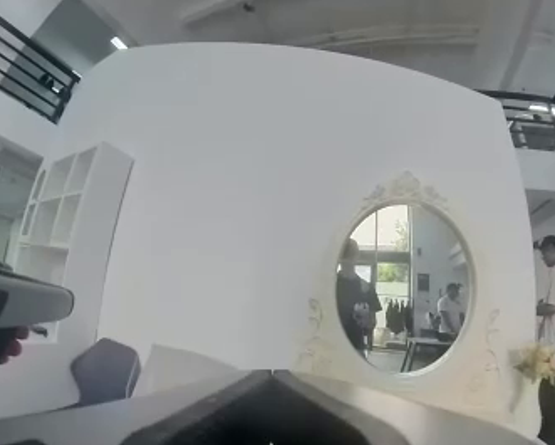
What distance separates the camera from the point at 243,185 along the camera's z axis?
1.085m

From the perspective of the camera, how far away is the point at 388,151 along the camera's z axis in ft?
2.979

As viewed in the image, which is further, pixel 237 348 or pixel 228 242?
pixel 228 242

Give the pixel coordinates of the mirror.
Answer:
[404, 289]

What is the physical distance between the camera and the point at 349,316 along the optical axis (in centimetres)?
78.0

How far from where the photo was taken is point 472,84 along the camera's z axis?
141.93 inches

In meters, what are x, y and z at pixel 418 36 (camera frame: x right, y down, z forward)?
(2.564, -3.478, 3.802)

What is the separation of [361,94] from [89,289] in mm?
1666

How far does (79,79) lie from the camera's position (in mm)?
2682

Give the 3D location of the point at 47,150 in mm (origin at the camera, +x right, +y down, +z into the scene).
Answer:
(-2570, -867, 2239)

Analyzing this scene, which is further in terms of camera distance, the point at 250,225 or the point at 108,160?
the point at 108,160

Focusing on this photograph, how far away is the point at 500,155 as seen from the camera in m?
0.764

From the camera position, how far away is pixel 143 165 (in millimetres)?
1418

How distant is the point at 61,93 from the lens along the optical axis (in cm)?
262.2

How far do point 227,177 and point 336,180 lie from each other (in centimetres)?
49.3

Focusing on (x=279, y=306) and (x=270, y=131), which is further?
(x=270, y=131)

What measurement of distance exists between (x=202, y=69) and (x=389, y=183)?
1448 millimetres

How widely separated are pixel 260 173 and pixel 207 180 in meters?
0.280
